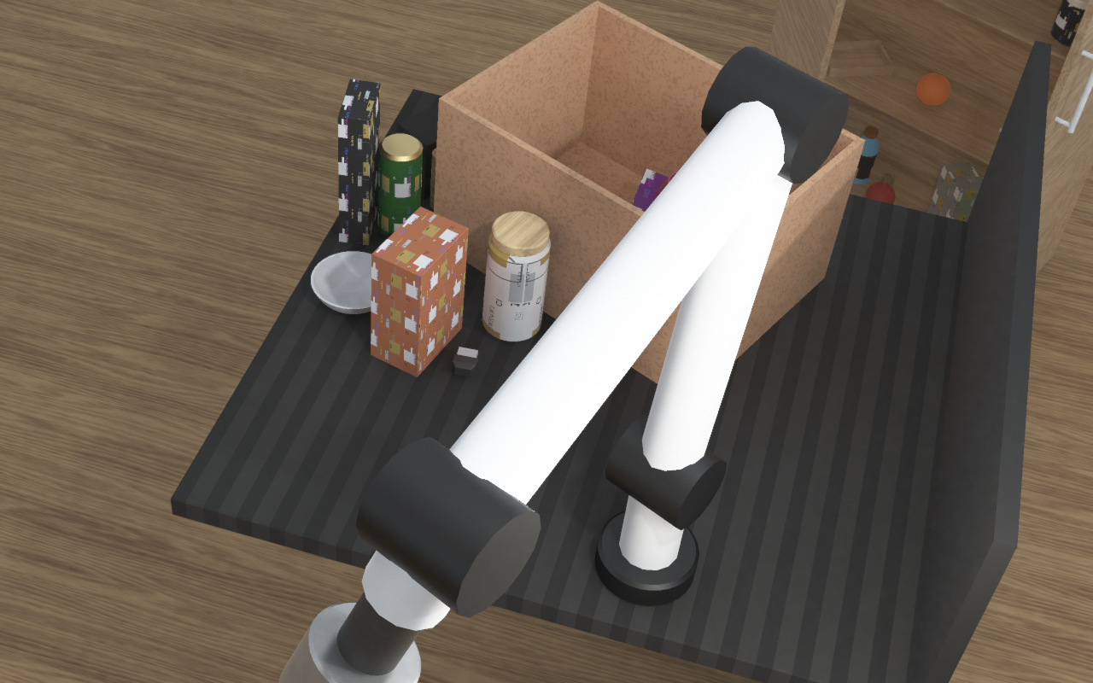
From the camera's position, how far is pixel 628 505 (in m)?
1.518

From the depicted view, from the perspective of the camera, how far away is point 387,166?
183.2 cm

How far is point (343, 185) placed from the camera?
1839 millimetres

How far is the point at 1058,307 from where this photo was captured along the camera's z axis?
3.187 metres

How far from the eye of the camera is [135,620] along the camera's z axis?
2456mm

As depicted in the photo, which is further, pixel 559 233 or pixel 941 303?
pixel 941 303

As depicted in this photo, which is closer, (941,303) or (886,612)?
(886,612)

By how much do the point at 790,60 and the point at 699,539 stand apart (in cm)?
166.9

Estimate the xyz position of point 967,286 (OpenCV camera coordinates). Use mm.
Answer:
(520, -68, 1880)

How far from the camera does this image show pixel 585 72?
1.994m

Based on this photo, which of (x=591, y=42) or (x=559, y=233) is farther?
(x=591, y=42)

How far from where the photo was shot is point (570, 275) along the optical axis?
178.0 centimetres

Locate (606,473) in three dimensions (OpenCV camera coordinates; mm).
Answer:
(59, 128, 1482)

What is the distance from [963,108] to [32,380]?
192.6 cm

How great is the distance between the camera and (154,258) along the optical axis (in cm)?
305.2

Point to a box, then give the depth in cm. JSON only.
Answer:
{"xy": [417, 290], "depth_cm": 165.8}

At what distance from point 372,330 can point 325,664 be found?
753 millimetres

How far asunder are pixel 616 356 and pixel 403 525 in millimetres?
199
